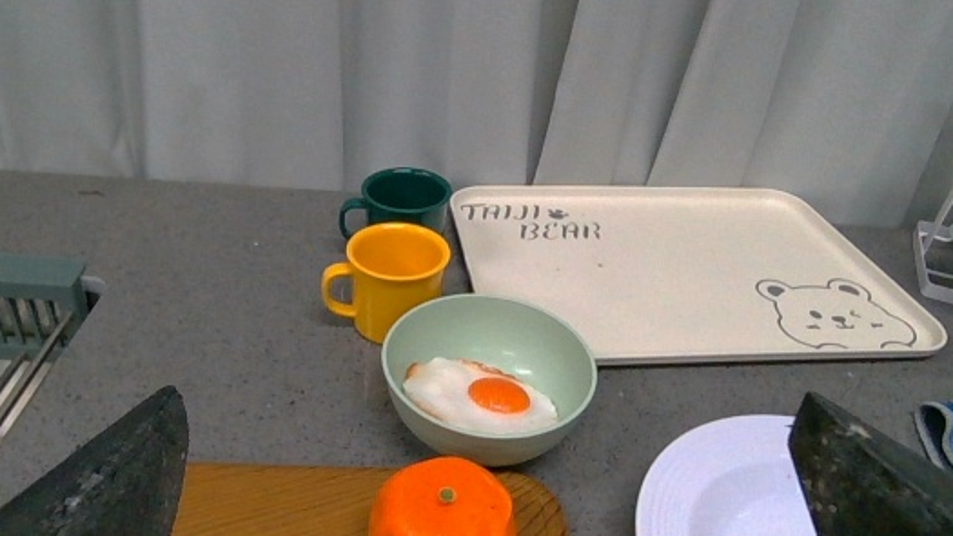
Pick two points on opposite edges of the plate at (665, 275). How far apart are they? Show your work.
Real size ≈ 38.7 cm
Opposite edges: (468, 274), (891, 277)
Size in pixels = sqrt((891 - 468)^2 + (277 - 274)^2) = 423 px
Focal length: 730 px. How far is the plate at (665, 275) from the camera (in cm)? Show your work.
Depth = focal length * real size / size in pixels = 730 * 38.7 / 423 = 66.8 cm
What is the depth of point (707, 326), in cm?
59.3
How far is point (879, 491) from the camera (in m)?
0.081
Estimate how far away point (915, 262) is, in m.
0.699
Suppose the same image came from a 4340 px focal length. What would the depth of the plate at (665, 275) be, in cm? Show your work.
Depth = focal length * real size / size in pixels = 4340 * 38.7 / 423 = 397.1 cm
